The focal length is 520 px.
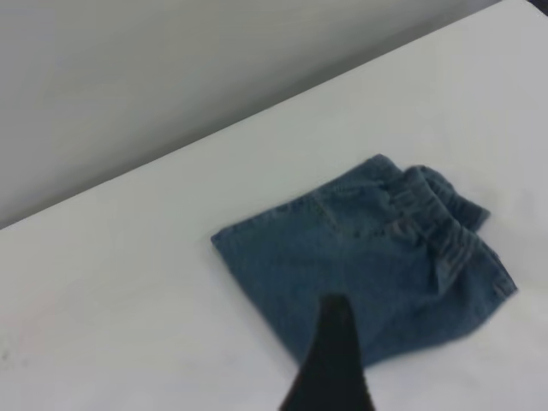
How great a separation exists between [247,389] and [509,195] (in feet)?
1.01

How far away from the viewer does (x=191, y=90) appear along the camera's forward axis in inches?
23.10

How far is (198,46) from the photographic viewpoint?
0.54 m

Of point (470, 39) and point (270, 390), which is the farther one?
point (470, 39)

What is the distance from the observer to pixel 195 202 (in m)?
0.54

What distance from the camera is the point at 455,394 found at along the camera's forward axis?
423mm

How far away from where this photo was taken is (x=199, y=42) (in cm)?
53.8

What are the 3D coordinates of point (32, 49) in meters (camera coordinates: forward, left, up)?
(0.446, 0.208, 0.137)

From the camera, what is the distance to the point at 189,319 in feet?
1.56

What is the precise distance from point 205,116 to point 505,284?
379 millimetres

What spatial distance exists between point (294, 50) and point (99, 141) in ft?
0.81

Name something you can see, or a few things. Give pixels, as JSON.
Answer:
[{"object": "pants", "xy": [360, 256]}]

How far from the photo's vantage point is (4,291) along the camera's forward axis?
19.72 inches

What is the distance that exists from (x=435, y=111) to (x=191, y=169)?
275 mm

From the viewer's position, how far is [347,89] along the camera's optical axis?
613 millimetres

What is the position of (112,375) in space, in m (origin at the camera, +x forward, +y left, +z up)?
(0.454, 0.143, -0.141)
